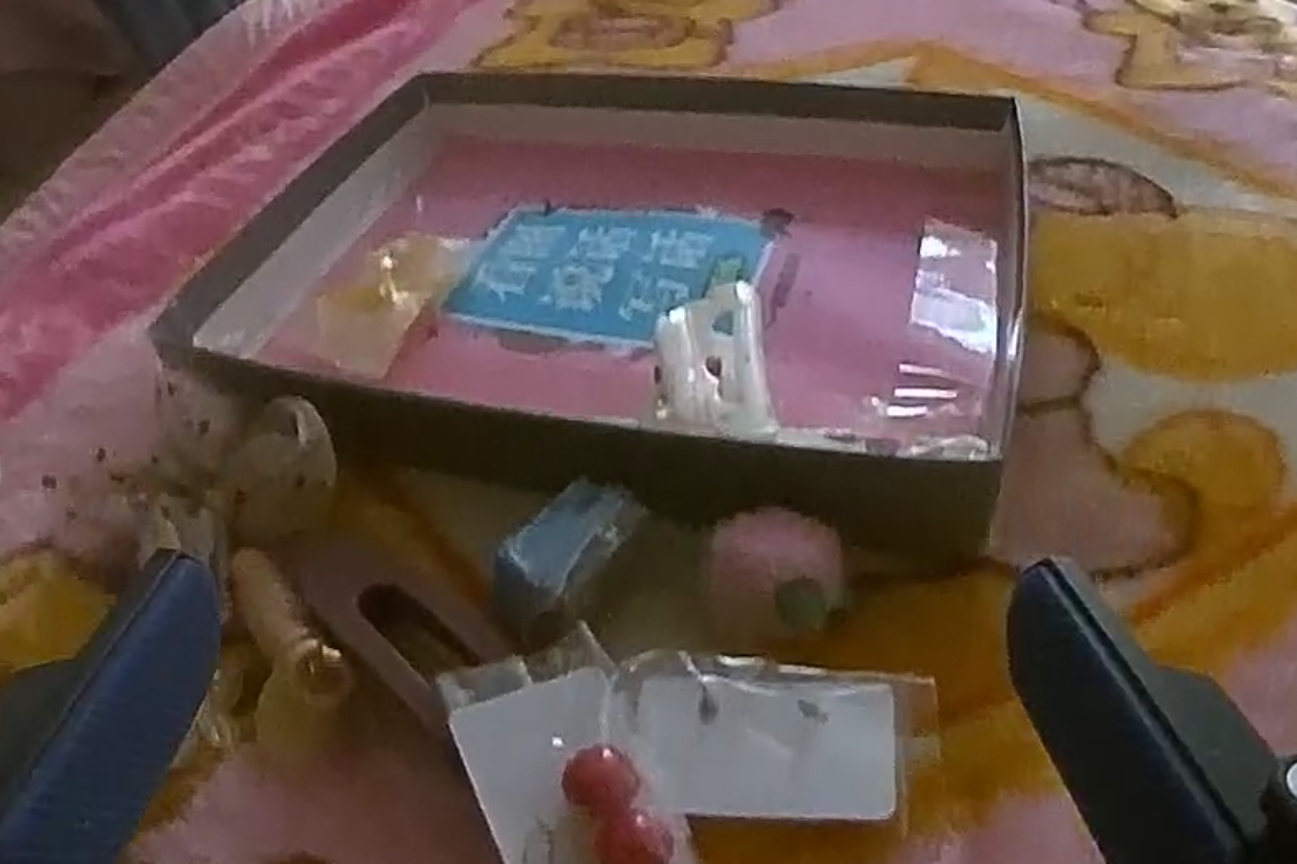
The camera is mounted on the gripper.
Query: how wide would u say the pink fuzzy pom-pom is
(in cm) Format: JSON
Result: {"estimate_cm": 3.7}
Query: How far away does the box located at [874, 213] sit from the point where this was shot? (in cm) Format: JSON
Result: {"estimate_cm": 42.6}
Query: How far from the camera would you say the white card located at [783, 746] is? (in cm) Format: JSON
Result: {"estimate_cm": 22.5}
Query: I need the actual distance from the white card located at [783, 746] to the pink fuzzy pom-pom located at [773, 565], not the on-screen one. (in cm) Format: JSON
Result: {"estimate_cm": 4.9}
